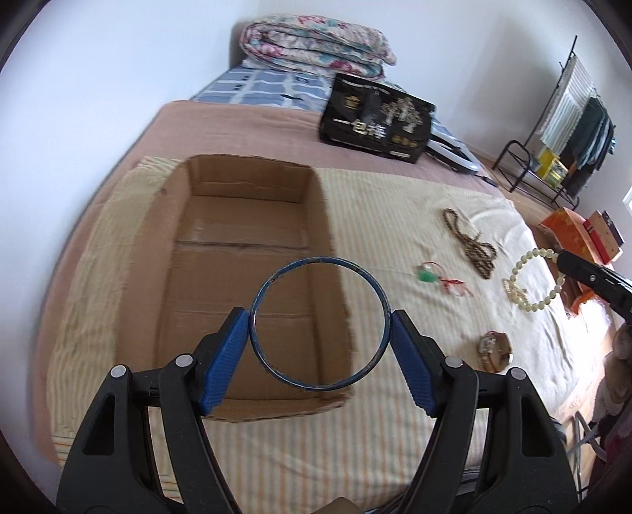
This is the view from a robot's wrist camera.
Would the spot at pixel (341, 319) be farther from the viewpoint than the spot at pixel (247, 268)?
no

What is the distance between the camera and the spot at pixel (520, 218) in mm? Leave out the unit.
503

Estimate the distance from the camera to the spot at pixel (229, 215). Measure in mm. Leave out the unit.
284

